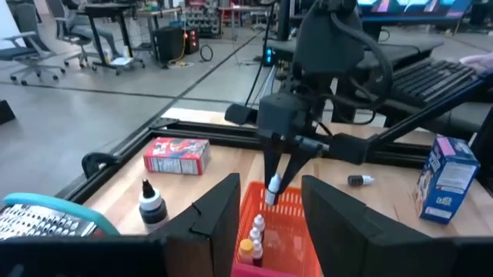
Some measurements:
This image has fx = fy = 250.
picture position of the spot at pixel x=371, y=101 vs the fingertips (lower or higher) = higher
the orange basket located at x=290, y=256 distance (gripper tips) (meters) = 0.288
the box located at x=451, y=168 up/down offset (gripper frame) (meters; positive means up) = -0.103
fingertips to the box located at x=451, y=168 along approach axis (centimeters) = 22.6
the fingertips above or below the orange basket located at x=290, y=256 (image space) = above
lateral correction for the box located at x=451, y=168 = right
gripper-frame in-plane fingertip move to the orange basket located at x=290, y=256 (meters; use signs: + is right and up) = [0.048, -0.219]
